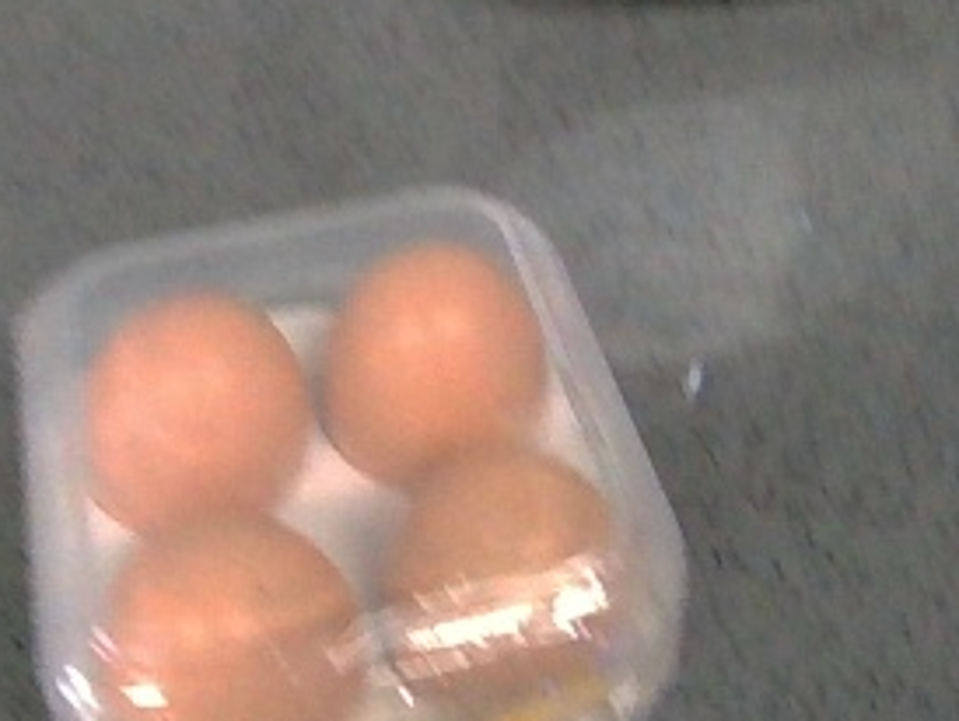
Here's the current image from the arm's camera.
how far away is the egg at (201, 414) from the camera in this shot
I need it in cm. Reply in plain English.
It's about 22.4 cm away.
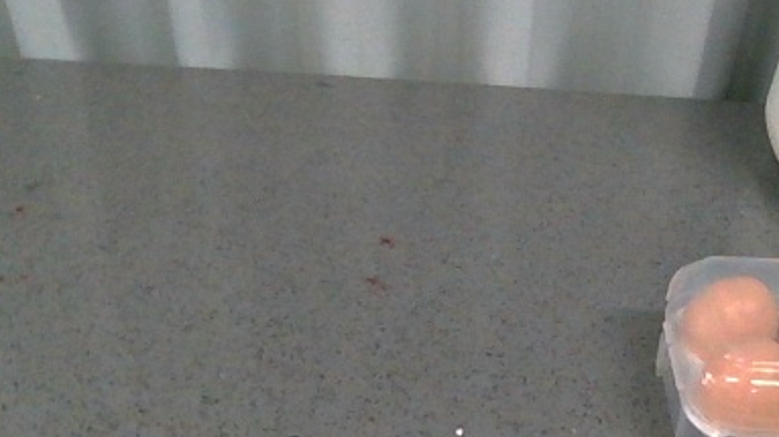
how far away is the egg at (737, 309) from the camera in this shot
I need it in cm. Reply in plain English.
It's about 35.4 cm away.
